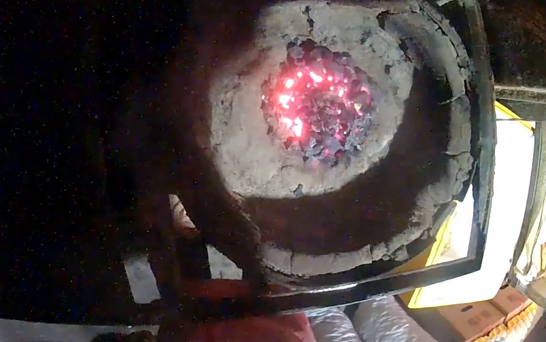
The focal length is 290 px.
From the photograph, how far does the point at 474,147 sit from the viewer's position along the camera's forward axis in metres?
0.46

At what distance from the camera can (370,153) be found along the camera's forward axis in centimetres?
59.4

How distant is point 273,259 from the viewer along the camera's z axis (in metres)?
0.45

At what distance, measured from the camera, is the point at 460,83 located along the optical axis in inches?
17.77

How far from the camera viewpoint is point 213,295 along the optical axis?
1.912 ft

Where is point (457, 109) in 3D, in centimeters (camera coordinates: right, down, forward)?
(35.0, -13.1, 47.6)

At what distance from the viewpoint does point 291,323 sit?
0.58 metres

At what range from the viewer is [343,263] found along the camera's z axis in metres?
0.47

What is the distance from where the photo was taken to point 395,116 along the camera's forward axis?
23.13 inches

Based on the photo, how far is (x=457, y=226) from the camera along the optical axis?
92.8cm
